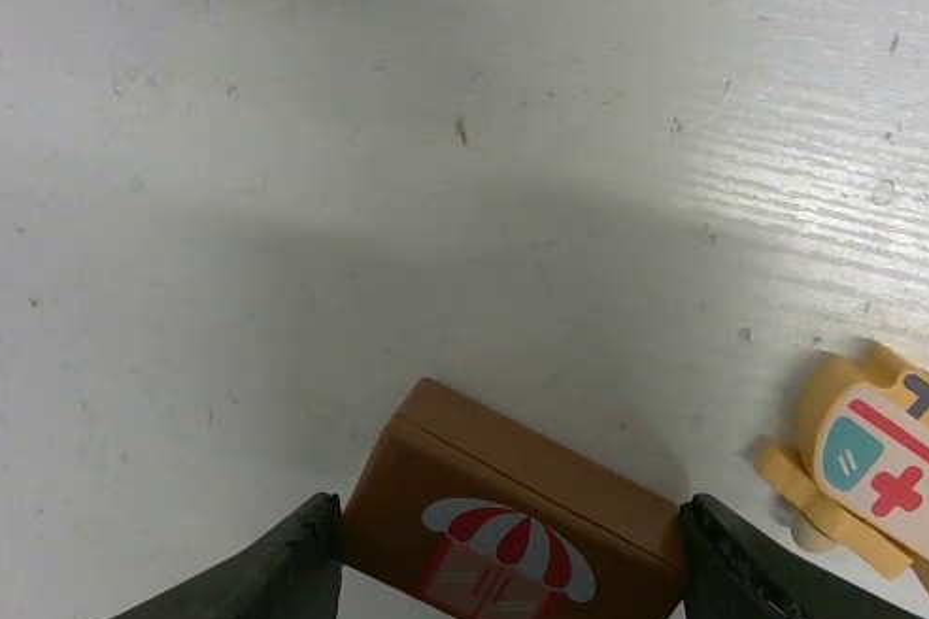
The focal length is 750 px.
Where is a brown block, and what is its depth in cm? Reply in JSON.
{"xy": [476, 516], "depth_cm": 12.9}
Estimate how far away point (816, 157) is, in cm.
12.9
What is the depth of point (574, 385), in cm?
14.8
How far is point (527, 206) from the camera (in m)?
0.137
